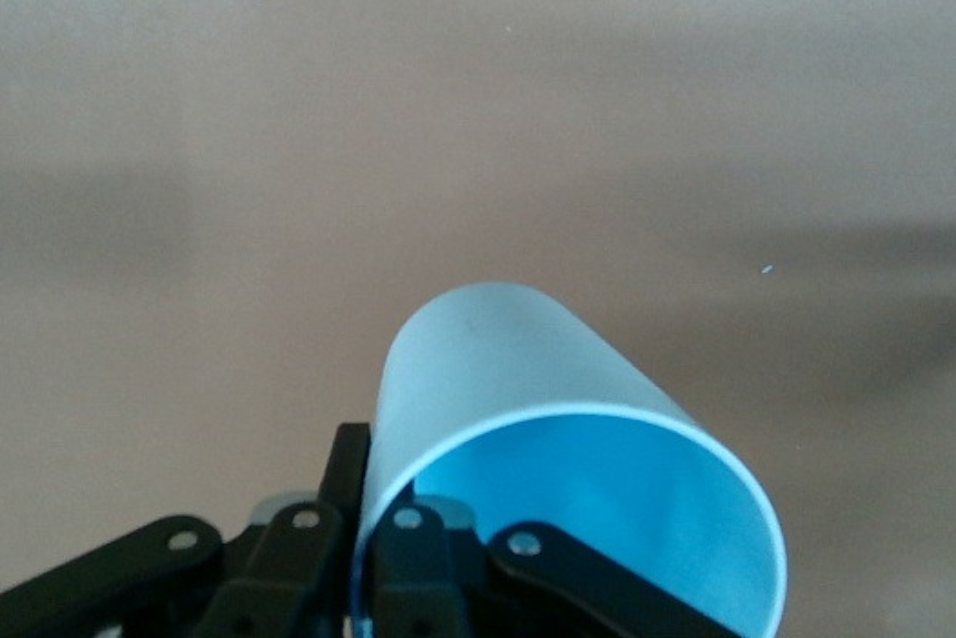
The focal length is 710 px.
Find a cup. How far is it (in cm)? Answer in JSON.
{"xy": [511, 415], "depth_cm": 11.5}
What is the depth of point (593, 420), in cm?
19.5
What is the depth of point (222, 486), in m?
0.516
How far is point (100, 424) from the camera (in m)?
0.493
